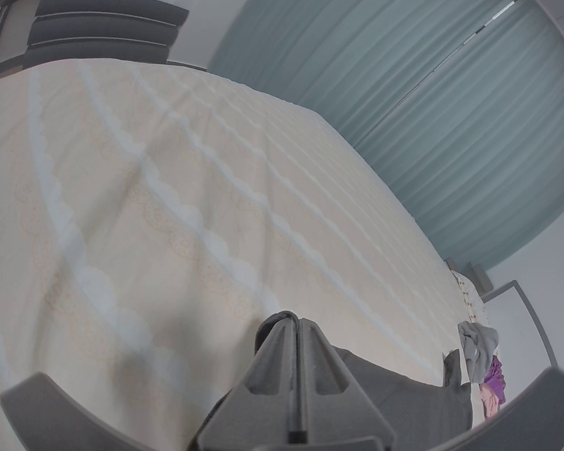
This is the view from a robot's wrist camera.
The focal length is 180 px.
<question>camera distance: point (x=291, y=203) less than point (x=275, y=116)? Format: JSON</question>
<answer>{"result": true}</answer>
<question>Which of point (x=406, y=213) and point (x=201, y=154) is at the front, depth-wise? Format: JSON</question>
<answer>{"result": "point (x=201, y=154)"}</answer>
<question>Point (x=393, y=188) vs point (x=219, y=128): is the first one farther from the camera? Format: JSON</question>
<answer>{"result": true}</answer>
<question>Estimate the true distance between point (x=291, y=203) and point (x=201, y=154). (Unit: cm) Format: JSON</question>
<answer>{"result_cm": 12.0}</answer>
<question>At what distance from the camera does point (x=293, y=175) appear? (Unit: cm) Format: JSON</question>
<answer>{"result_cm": 28.1}</answer>
